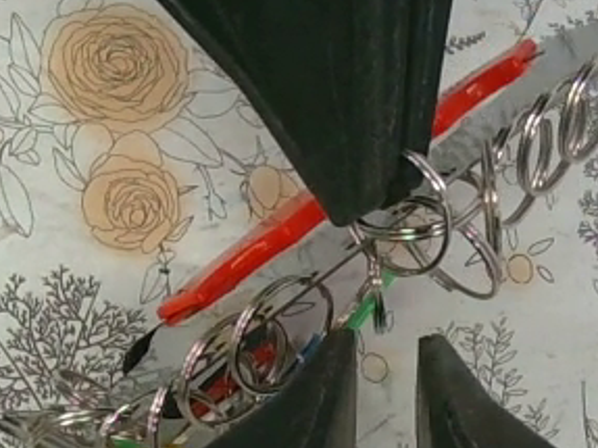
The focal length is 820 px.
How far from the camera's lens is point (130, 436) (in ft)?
0.484

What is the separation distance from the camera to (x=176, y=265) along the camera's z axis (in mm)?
226

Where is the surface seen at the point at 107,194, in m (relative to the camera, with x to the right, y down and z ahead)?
(-0.051, -0.008, 0.227)

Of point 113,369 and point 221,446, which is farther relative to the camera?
point 113,369

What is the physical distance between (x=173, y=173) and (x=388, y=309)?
0.072 m

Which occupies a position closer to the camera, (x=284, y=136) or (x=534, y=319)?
(x=284, y=136)

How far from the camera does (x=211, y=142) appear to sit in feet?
0.782

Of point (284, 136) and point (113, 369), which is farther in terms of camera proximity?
point (113, 369)

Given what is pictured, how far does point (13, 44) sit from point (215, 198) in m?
0.068

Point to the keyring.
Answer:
(424, 230)

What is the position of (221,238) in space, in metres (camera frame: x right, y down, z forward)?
(-0.021, 0.004, 0.231)

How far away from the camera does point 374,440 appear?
0.224 m

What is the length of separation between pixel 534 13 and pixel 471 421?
0.215 m

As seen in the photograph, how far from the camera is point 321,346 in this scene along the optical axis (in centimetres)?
13.5

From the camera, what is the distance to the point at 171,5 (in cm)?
13.2

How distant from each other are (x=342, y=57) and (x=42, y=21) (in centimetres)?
14.6

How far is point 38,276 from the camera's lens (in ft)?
0.712

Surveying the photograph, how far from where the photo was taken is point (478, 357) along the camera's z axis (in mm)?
238
